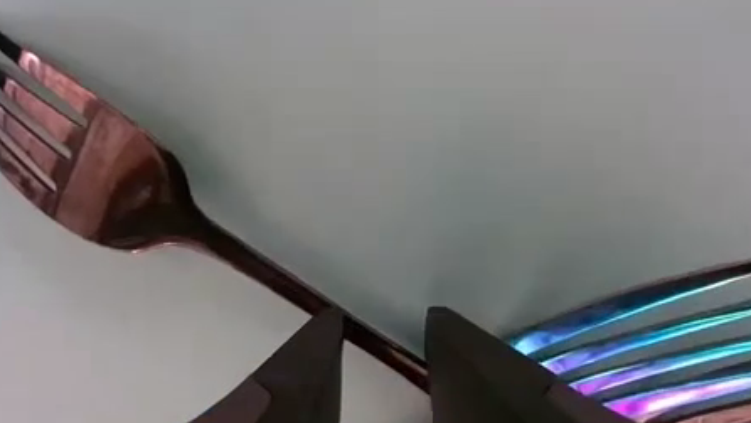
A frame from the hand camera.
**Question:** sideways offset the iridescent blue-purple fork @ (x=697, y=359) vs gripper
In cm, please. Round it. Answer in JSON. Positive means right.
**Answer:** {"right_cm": 6}

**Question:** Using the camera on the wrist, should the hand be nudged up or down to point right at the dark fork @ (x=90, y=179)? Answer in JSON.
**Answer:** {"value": "up"}

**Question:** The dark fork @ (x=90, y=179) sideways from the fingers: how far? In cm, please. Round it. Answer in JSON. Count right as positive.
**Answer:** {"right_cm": -6}

